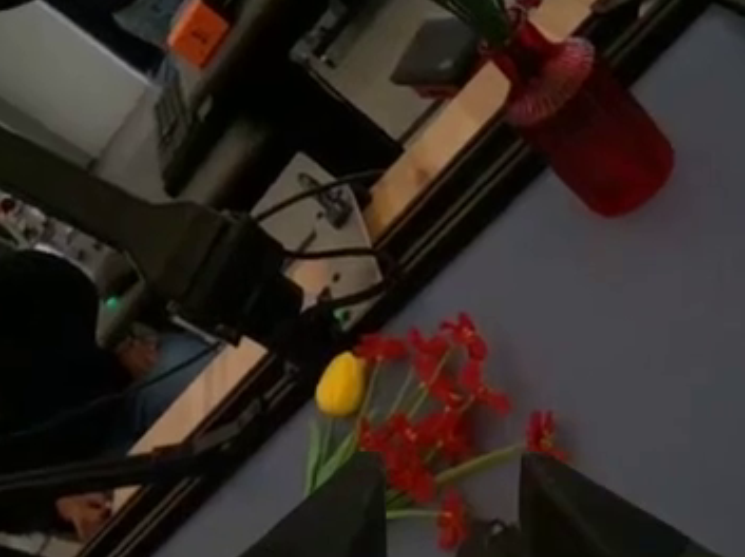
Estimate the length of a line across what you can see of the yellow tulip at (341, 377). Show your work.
Physical span ~ 4.4 cm
Edge pixels: (341, 355), (341, 416)
Apparent span = 416 - 355 = 61 px
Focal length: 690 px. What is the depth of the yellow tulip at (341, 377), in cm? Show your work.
Depth = focal length * physical span / apparent span = 690 * 4.4 / 61 = 49.8 cm
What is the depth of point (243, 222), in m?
0.491
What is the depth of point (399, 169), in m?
0.624
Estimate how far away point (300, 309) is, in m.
0.539
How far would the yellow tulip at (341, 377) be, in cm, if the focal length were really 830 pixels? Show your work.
Depth = focal length * physical span / apparent span = 830 * 4.4 / 61 = 59.9 cm
